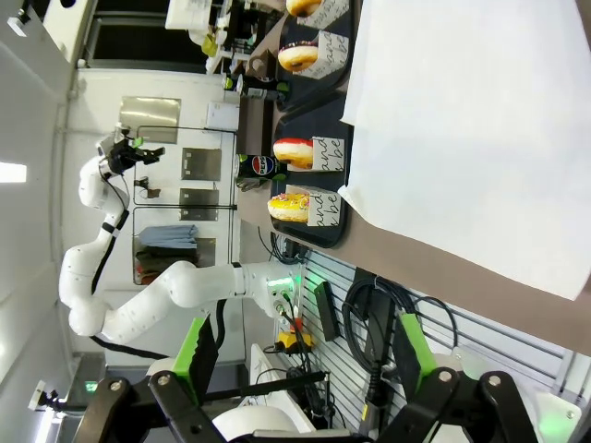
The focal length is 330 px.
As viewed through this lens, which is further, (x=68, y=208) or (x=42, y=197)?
(x=68, y=208)

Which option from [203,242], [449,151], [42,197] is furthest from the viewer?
[203,242]

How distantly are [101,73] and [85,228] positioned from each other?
185.5 cm

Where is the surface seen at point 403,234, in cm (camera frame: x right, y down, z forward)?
(12.2, 0.8, 37.0)

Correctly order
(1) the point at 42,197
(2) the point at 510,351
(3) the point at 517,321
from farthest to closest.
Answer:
(1) the point at 42,197, (2) the point at 510,351, (3) the point at 517,321

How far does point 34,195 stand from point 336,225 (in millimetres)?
3192

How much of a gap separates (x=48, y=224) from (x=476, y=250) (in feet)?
12.233

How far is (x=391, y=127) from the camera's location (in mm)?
378

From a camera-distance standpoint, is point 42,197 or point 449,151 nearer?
point 449,151

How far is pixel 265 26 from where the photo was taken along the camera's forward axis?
2206 mm

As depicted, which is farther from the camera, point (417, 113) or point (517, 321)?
point (417, 113)

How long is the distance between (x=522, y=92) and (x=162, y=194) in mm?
4163

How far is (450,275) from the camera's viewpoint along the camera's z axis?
327mm

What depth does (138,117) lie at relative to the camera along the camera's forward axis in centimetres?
347.8

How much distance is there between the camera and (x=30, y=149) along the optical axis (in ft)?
7.485

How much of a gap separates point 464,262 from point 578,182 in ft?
0.491

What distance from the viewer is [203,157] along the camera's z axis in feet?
13.396

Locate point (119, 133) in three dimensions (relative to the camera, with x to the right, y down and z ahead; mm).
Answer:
(-543, -292, 903)

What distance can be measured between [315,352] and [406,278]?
62.4 cm

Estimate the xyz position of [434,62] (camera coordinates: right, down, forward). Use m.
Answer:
(0.149, -0.179, 0.309)

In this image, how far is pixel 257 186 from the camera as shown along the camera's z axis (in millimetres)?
923

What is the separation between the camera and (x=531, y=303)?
23.5cm

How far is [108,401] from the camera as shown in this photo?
8.2 centimetres
